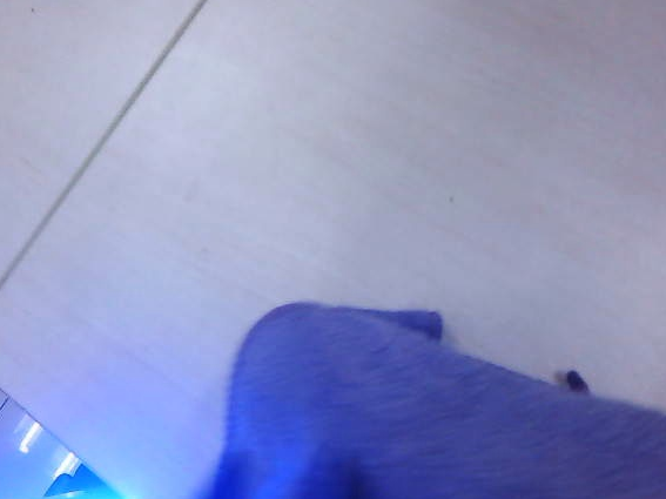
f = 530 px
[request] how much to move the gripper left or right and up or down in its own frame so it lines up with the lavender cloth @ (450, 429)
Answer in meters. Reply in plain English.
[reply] To line the gripper up with the lavender cloth @ (450, 429) in its own frame, it should move 0.047 meters to the right and 0.070 meters down.
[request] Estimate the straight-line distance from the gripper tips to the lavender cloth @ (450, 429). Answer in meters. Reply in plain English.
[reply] Straight-line range from the fingertips to the lavender cloth @ (450, 429): 0.107 meters.
